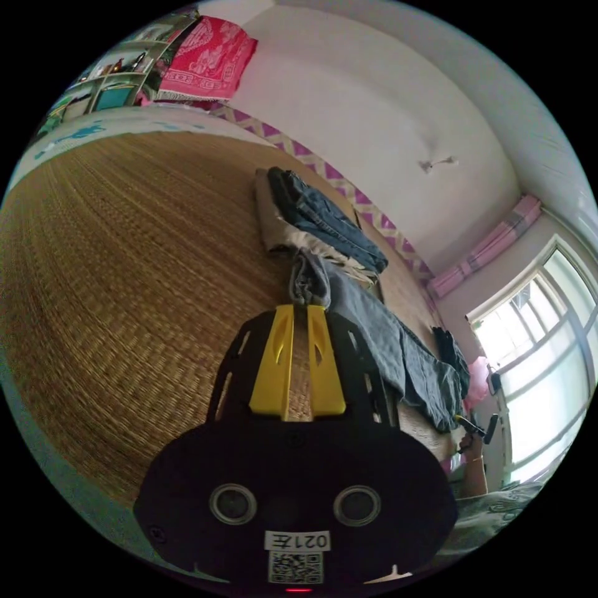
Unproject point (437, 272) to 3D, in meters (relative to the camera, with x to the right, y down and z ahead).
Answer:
(1.934, -0.448, 2.072)

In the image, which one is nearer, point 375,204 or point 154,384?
point 154,384

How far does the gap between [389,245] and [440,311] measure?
1.084 meters

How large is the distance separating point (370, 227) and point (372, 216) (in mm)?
348

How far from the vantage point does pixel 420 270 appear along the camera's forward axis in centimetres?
212.2

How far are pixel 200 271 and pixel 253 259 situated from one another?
98 millimetres

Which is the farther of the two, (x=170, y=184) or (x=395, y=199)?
(x=395, y=199)

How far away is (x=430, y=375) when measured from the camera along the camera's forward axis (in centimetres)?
54.2

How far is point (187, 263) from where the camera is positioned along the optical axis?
206 millimetres

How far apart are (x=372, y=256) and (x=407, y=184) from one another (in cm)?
179.3

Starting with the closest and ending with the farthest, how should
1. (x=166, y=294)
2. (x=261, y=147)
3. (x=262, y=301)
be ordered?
(x=166, y=294), (x=262, y=301), (x=261, y=147)

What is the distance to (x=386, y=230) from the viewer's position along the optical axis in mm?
1899

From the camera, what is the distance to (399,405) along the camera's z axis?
1.121 feet

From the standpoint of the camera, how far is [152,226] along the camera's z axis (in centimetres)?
19.1

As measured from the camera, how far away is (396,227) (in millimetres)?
1848

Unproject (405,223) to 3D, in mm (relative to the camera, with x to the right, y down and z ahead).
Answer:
(1238, -965, 1795)

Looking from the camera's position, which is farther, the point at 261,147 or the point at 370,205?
the point at 370,205

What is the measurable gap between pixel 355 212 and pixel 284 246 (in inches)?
60.67

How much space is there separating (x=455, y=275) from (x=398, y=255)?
851 mm

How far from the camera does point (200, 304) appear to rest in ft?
0.626

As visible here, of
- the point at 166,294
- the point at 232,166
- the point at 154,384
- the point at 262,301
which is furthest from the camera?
the point at 232,166

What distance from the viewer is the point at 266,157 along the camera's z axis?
0.832m

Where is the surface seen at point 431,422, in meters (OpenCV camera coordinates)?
(0.409, 0.374, 0.390)
